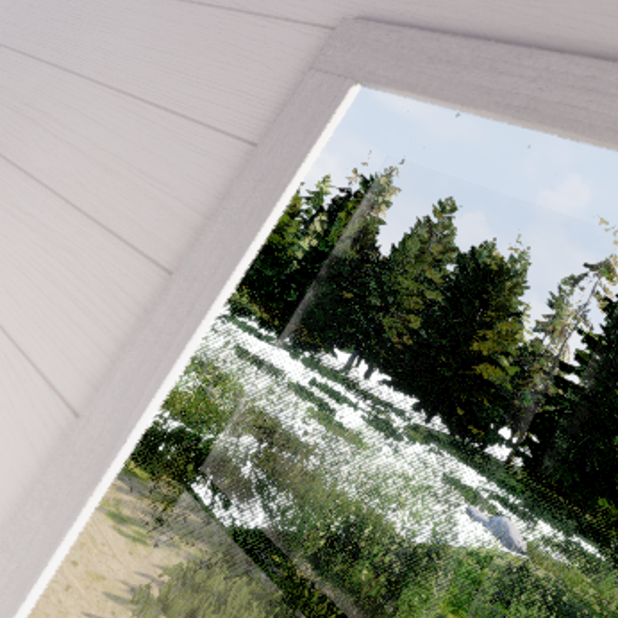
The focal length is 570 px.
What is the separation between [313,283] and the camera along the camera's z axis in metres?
52.9

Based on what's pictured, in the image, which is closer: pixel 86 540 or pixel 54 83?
pixel 54 83

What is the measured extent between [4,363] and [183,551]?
23.1 feet

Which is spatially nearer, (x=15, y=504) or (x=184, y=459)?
(x=15, y=504)

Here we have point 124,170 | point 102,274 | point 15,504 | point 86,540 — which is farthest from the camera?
point 86,540

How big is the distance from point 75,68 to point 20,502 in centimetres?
84

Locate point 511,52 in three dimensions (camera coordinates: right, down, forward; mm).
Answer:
(242, -307, 619)

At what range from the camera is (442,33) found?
71 centimetres

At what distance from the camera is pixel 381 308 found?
5670 cm

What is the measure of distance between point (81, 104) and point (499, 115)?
0.87 meters

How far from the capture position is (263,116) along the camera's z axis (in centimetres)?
85

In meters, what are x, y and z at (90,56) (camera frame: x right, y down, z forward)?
(-0.45, -0.53, 1.19)

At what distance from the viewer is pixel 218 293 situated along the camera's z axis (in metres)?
0.75

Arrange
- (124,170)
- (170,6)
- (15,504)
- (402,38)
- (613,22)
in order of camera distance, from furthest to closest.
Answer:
(170,6) → (124,170) → (15,504) → (402,38) → (613,22)

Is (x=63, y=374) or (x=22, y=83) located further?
(x=22, y=83)

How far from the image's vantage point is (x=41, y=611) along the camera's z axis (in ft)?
17.8

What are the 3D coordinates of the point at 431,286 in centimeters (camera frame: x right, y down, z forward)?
(1454, -297, 6600)

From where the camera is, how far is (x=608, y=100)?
1.76 feet

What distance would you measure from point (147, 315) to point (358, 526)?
8738mm

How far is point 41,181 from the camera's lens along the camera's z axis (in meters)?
1.11

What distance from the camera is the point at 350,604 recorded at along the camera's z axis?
7.32m

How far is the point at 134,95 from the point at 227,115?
0.26 m

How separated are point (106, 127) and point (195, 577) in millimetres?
6436
